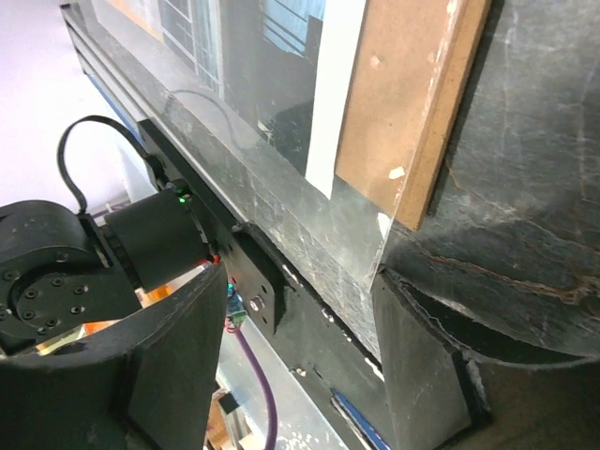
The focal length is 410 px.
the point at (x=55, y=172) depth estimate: 55.3 centimeters.
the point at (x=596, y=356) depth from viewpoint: 9.4 centimeters.
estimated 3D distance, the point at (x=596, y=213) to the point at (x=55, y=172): 61.9 centimeters.
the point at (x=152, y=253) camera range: 26.7 centimeters.
